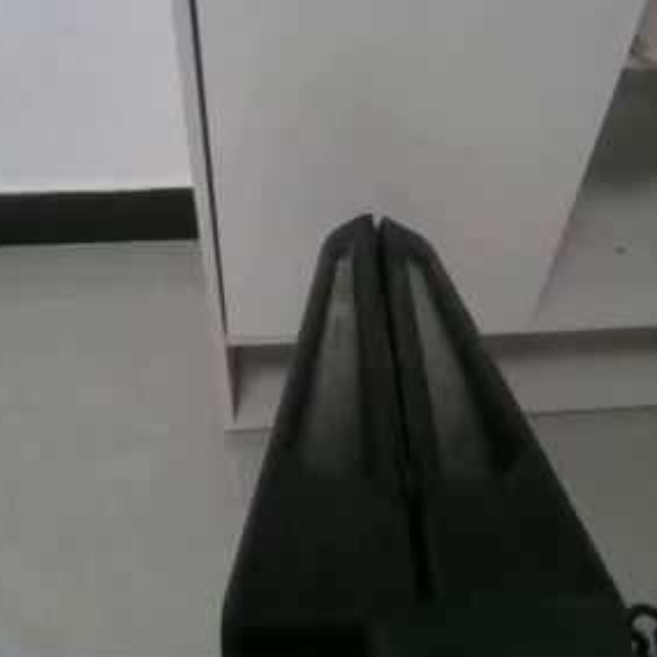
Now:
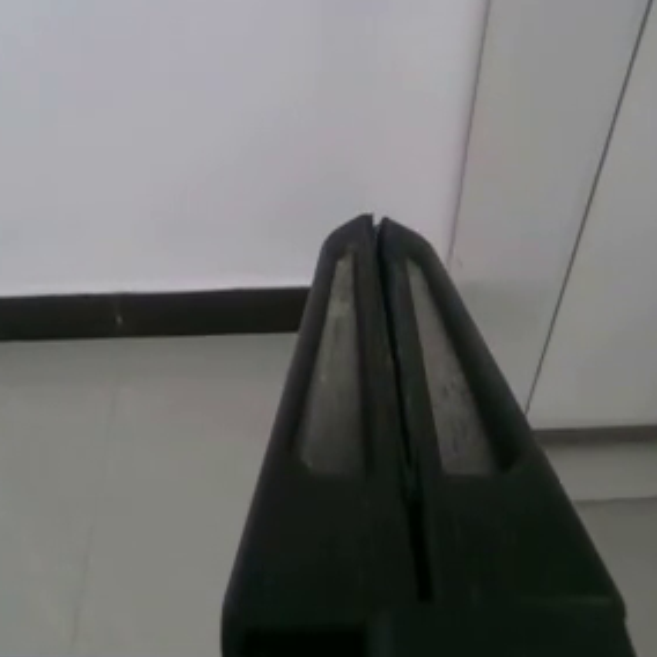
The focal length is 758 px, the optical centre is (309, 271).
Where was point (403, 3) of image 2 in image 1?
out of view
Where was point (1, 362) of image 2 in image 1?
out of view
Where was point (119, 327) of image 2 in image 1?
out of view
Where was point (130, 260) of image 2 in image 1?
out of view
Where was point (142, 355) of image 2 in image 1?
out of view
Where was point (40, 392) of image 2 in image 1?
out of view
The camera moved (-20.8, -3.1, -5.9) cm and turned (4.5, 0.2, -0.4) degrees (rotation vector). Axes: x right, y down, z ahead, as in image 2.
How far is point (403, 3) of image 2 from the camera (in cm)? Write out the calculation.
Match in image 1: out of view, so can't triangulate
Depth by eye ≈ 53.1 cm
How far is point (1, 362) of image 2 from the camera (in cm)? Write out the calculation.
Match in image 1: out of view, so can't triangulate
Depth by eye ≈ 68.6 cm
